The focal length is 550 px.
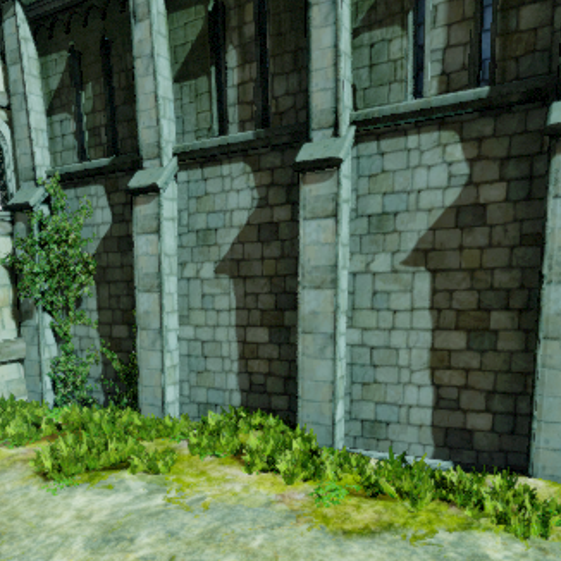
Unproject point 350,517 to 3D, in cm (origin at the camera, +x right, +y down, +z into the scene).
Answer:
(84, 286, 628)

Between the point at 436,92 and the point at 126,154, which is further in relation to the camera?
the point at 126,154

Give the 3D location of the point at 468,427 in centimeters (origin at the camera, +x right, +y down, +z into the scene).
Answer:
(299, 238, 866)

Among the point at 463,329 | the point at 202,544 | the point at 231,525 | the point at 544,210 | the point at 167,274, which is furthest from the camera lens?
the point at 167,274

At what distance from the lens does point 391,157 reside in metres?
9.62

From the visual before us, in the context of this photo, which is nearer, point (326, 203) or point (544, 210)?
point (544, 210)

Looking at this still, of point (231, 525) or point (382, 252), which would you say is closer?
point (231, 525)

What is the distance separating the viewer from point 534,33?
880 centimetres

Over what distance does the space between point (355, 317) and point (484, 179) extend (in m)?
2.86

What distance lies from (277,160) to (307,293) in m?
2.61

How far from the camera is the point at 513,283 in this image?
8598 mm

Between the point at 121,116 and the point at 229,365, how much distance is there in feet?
19.1

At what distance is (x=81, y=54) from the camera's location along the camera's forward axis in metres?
13.0

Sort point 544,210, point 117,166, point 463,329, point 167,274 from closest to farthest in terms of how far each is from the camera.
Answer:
point 544,210 < point 463,329 < point 167,274 < point 117,166

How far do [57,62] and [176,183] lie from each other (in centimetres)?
426

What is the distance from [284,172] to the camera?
10.5m

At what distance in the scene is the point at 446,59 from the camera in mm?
9346

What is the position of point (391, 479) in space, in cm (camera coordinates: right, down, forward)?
(153, 275, 729)

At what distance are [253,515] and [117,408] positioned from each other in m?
5.52

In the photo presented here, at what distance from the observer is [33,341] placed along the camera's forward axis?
12.7m

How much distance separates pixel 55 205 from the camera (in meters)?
13.0

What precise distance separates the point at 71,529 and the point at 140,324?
17.4 feet

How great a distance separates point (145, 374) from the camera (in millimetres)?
11138
